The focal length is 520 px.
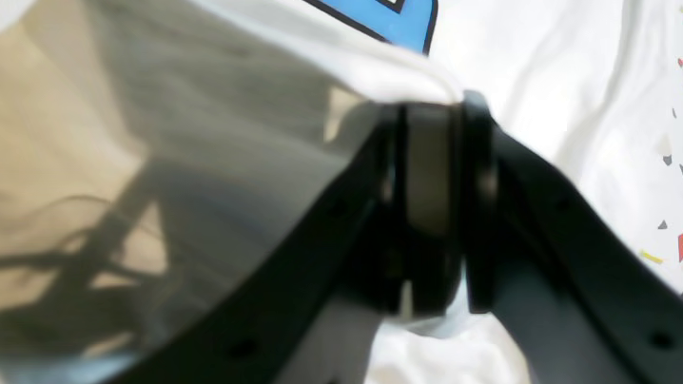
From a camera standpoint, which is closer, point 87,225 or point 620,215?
point 87,225

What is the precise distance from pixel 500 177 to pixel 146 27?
10.7 cm

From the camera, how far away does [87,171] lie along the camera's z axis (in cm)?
14.9

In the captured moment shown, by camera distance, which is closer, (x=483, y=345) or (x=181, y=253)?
(x=181, y=253)

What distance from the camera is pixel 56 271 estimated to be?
0.15 m

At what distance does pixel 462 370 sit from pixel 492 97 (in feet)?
0.36

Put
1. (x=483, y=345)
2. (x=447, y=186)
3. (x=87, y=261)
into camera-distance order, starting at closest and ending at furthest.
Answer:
(x=447, y=186) < (x=87, y=261) < (x=483, y=345)

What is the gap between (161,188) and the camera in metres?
0.15

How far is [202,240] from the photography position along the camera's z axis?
15.2cm

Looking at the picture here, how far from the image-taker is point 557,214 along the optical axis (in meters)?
0.07

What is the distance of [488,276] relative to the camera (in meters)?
0.09

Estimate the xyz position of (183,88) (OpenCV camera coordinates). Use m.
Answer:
(-0.040, -0.028, 0.146)

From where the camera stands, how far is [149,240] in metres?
0.15

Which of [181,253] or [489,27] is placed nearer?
[181,253]

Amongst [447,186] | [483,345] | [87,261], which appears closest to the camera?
[447,186]

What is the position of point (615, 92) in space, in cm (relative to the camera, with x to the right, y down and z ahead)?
(14.0, -5.0, 24.3)

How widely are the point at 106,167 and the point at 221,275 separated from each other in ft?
0.13

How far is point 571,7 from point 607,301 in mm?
216

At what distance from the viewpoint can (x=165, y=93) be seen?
145 millimetres

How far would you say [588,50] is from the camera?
0.774 feet

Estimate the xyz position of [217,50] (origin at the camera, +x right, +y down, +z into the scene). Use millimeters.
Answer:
(-32, -38, 144)

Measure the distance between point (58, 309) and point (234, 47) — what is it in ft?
0.26

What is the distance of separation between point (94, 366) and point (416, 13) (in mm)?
151
